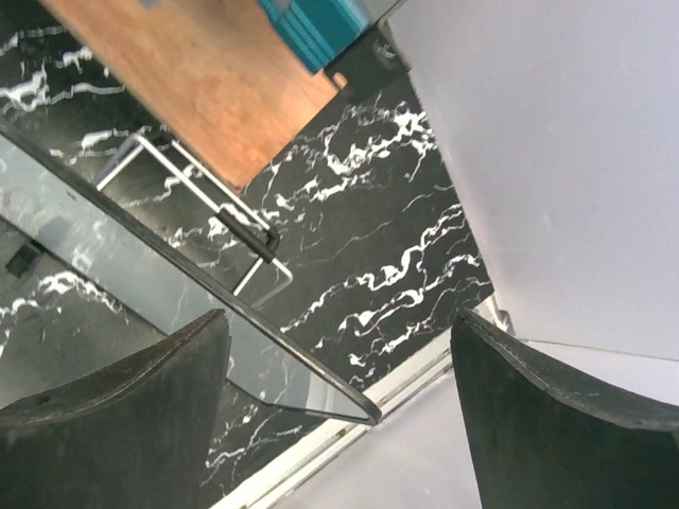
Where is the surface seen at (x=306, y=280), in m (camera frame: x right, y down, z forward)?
(-0.035, 0.027, 0.487)

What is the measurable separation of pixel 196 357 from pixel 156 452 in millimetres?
27

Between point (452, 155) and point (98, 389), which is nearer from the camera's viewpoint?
point (98, 389)

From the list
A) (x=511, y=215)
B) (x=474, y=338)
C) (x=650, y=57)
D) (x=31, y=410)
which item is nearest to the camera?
(x=31, y=410)

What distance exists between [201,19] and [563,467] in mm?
475

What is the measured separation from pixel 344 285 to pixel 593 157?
282mm

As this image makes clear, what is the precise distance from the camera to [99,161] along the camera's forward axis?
40.0cm

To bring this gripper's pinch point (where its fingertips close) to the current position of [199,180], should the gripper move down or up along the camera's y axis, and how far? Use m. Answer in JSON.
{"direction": "up", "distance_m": 0.089}

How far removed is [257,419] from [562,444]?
16.55 inches

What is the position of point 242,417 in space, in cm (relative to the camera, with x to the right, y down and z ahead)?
(-9.4, 15.9, 44.7)

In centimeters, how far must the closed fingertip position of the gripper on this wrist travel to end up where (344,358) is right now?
36.8

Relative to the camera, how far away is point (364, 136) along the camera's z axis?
0.532 metres

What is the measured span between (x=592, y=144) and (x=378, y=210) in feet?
0.747

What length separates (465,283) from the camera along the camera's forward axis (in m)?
0.595

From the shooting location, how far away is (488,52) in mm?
482

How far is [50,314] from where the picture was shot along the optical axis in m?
0.376

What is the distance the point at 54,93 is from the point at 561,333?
596 mm

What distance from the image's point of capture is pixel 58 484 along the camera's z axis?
61 mm

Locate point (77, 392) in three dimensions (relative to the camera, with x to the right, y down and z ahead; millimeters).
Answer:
(-45, 24, 79)

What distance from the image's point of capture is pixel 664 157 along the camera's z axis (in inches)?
15.28

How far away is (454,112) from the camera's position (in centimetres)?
55.5

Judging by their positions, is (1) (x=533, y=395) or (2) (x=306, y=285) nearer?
(1) (x=533, y=395)

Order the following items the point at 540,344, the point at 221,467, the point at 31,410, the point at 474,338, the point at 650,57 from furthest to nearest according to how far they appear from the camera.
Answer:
the point at 540,344 > the point at 221,467 > the point at 650,57 > the point at 474,338 > the point at 31,410

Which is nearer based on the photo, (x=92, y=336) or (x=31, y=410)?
(x=31, y=410)

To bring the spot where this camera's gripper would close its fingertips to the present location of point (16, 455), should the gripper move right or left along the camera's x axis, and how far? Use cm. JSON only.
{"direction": "left", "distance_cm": 3.2}

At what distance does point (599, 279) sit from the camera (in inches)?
19.39

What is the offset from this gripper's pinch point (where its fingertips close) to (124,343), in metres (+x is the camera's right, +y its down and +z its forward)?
(-0.182, 0.058, 0.252)
